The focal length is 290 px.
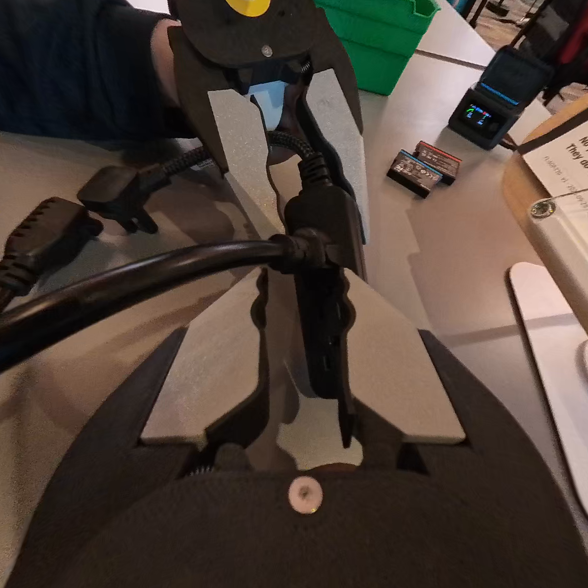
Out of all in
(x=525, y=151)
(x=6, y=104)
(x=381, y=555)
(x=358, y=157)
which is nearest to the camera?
(x=381, y=555)

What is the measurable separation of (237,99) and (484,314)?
0.25 m

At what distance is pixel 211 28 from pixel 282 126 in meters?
0.07

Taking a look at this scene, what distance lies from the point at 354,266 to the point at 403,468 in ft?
0.34

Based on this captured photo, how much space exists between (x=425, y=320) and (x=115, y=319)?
222mm

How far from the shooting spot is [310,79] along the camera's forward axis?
0.555 ft

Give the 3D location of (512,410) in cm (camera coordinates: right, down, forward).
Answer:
(15.9, 8.5, 20.1)

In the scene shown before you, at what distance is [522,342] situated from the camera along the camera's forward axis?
235 mm

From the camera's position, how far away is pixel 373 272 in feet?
0.80

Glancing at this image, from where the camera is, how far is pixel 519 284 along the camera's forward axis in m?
0.26

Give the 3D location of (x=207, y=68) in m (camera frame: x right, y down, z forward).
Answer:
(-0.044, -0.115, 0.150)

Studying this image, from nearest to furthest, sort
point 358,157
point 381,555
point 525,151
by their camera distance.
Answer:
point 381,555, point 358,157, point 525,151

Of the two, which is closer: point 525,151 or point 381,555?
point 381,555

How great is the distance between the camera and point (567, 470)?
18.6 centimetres

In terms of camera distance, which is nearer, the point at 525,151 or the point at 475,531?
the point at 475,531

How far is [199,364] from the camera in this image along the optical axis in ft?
0.27

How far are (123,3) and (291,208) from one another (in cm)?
20.5

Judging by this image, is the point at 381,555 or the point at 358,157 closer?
the point at 381,555

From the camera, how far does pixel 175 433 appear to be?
0.06 metres

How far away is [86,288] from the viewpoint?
55 millimetres

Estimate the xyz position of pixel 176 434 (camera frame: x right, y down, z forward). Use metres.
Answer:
(-0.025, 0.031, 0.064)

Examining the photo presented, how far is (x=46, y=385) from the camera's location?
0.16m

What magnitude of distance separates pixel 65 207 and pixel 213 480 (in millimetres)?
205
